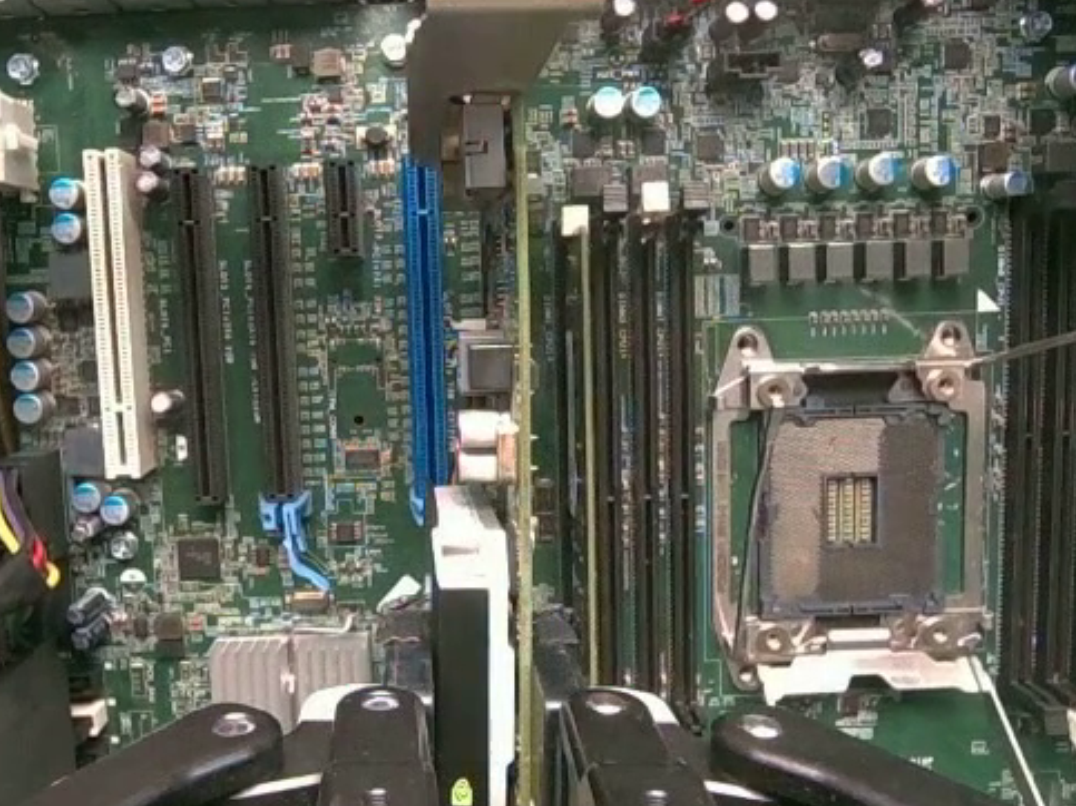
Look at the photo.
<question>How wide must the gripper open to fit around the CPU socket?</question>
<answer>7.7 centimetres.</answer>
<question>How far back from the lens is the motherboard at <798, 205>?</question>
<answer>23.6 centimetres.</answer>
